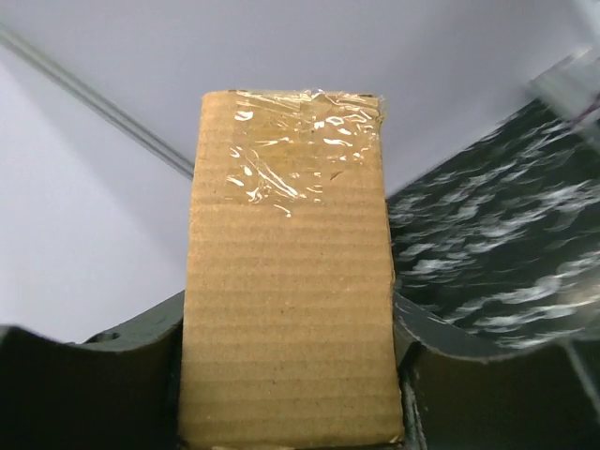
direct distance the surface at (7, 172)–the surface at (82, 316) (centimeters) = 25.6
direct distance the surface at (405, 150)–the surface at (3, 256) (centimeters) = 82.6
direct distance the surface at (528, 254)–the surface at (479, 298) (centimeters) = 10.9
